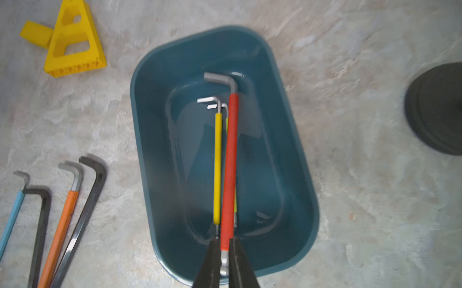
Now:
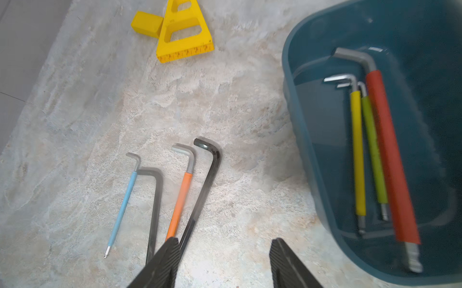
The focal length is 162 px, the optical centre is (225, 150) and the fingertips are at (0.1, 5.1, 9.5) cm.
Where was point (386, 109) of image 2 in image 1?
[234, 131]
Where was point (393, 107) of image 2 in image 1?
[249, 127]
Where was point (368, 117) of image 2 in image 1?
[226, 136]
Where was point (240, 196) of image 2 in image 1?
[122, 211]
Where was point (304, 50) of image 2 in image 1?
[173, 74]
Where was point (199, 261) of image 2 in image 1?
[82, 275]
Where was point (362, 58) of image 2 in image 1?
[227, 82]
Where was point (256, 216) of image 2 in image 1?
[135, 229]
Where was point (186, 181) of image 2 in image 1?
[70, 199]
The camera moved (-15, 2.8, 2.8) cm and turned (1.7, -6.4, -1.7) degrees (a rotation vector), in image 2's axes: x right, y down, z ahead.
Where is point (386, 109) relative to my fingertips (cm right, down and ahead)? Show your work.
Same point in image 1: (234, 131)
Lens distortion: small
Without the rotation = (234, 131) rotated by (-1.7, 6.4, 1.7) degrees = (253, 136)
Parallax in x = 253 − 386 = -133 px
Pixels from centre = 253 − 225 = 28 px
Depth = (focal length × move right − pixels from centre × move ahead) / parallax = (162 × (-15) − 28 × 2.8) / (-133) = (-2430 − 78.4) / (-133) = -2508.4 / (-133) = 18.9 cm
Right of the camera ≈ 18.9 cm
Down from the camera ≈ -4.5 cm
Offset = (right, down, depth) − fingertips = (18.9, -4.5, 18.9) − (0.1, 5.1, 9.5) = (18.8, -9.6, 9.4) cm
Between the fingers? no
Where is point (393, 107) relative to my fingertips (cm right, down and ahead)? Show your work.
Same point in image 1: (249, 127)
Lens distortion: small
Without the rotation = (249, 127) rotated by (-1.7, 6.4, 1.7) degrees = (268, 132)
Parallax in x = 268 − 393 = -125 px
Pixels from centre = 268 − 225 = 43 px
Depth = (focal length × move right − pixels from centre × move ahead) / parallax = (162 × (-15) − 43 × 2.8) / (-125) = (-2430 − 120.4) / (-125) = -2550.4 / (-125) = 20.4 cm
Right of the camera ≈ 21.2 cm
Down from the camera ≈ -5.1 cm
Offset = (right, down, depth) − fingertips = (21.2, -5.1, 20.4) − (0.1, 5.1, 9.5) = (21.1, -10.2, 10.9) cm
Between the fingers? no
